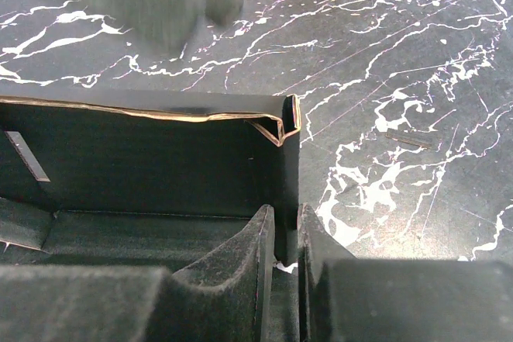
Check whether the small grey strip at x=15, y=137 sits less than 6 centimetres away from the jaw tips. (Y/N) N
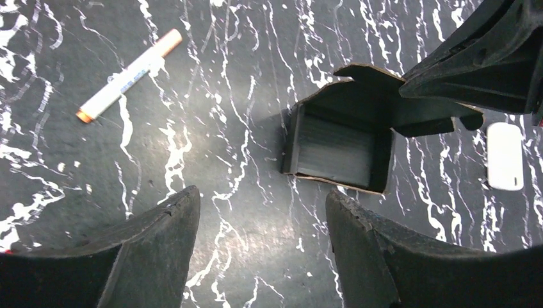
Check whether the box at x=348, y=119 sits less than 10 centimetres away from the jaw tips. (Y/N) N
